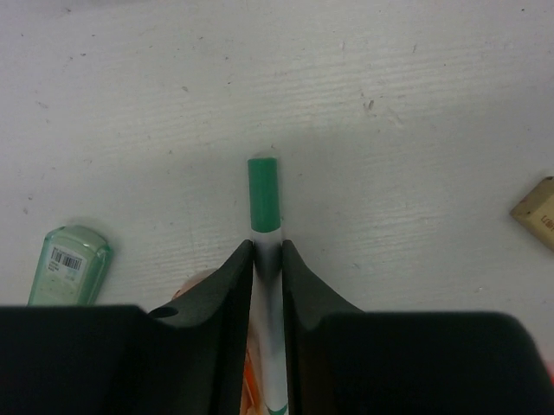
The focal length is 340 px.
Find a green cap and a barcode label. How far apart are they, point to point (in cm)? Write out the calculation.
Green cap: pixel (264, 212), depth ~ 14.0 cm
Barcode label: pixel (74, 263), depth ~ 14.5 cm
Gap across the image ~ 8.6 cm
Depth gap = 14.5 - 14.0 = 0.5 cm
Distance = sqrt(gap across the image**2 + depth gap**2) = sqrt(8.6**2 + 0.5**2) = 8.6 cm
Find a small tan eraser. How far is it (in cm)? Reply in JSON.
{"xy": [533, 212], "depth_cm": 13.2}
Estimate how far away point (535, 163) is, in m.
0.14
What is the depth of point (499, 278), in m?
0.15
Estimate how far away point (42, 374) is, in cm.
3.1
